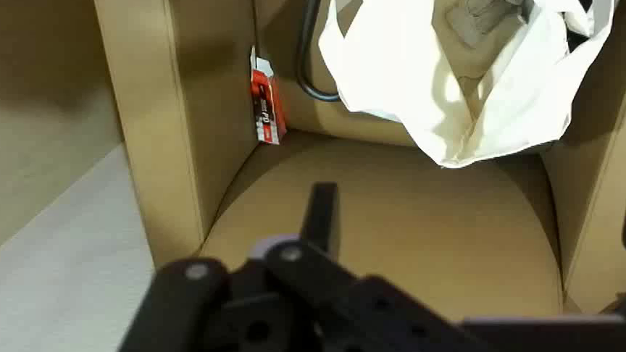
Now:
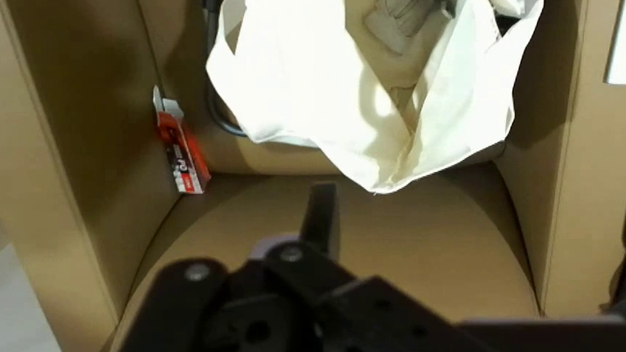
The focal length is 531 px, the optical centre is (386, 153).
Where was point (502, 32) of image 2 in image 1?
[571, 48]
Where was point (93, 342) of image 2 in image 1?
[178, 256]
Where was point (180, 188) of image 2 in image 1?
[260, 137]
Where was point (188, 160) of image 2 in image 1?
[271, 114]
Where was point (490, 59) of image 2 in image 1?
[558, 70]
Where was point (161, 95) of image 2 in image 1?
[256, 55]
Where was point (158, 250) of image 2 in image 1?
[238, 188]
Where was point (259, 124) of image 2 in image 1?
[356, 97]
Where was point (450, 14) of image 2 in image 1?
[524, 20]
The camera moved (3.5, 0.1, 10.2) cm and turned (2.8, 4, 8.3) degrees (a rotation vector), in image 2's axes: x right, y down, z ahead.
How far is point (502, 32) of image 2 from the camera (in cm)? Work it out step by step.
In image 1: (571, 48)
Lens distortion: small
With the camera's turn undone = (571, 48) rotated by (-2.8, -4, -8.3) degrees = (514, 54)
Shift in y = 54 - 32 = 22 px
Pixels from centre = 54 - 153 = -99 px
Depth = (focal length * move down - pixels from centre * move ahead) / shift = (531 * 0.1 - (-99) * 10.2) / 22 = (53.1 - (-1009.8)) / 22 = 1062.9 / 22 = 48.3 cm
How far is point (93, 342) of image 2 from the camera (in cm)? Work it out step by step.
In image 1: (178, 256)
Lens distortion: small
With the camera's turn undone = (178, 256) rotated by (-2.8, -4, -8.3) degrees = (151, 320)
Shift in x = 151 - 93 = 58 px
Pixels from centre = 151 - 386 = -235 px
Depth = (focal length * move right - pixels from centre * move ahead) / shift = (531 * 3.5 - (-235) * 10.2) / 58 = (1858.5 - (-2397)) / 58 = 4255.5 / 58 = 73.4 cm
